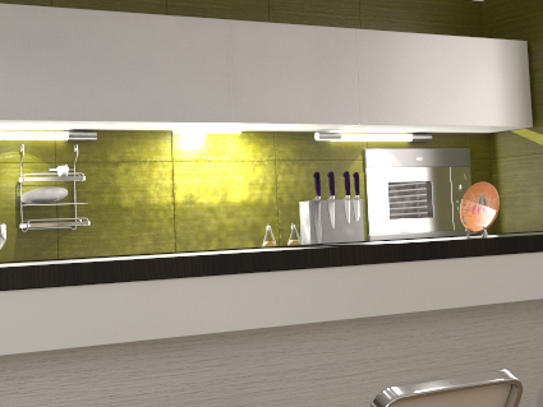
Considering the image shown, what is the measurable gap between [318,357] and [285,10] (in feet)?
7.68

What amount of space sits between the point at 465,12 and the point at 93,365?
351 centimetres

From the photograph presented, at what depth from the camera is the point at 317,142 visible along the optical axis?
5261 millimetres

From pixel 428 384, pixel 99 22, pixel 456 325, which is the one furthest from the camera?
pixel 99 22

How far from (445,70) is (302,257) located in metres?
2.48

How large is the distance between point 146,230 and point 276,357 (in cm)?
170

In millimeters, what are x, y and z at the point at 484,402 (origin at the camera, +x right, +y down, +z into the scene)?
(473, 439, 2534)

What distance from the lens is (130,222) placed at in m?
4.75

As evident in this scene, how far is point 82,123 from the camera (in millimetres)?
4370

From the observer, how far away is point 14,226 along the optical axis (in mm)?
4487

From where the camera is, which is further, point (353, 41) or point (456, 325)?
point (353, 41)

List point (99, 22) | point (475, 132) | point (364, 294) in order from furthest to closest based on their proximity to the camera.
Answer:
1. point (475, 132)
2. point (99, 22)
3. point (364, 294)

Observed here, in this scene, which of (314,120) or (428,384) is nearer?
(428,384)

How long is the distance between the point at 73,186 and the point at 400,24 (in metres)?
1.90

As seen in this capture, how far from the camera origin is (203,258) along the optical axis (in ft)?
9.37

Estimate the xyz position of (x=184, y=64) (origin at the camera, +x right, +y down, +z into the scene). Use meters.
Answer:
(-0.35, -0.56, 4.53)

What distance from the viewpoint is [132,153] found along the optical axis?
476 centimetres

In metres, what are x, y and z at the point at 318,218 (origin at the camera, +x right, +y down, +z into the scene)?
(0.21, 0.07, 5.06)

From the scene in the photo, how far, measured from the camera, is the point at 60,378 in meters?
2.87

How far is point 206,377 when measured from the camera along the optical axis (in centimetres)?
309

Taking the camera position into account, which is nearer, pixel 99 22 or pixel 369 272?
pixel 369 272

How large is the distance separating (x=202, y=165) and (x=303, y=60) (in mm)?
632

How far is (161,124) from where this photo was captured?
15.0ft
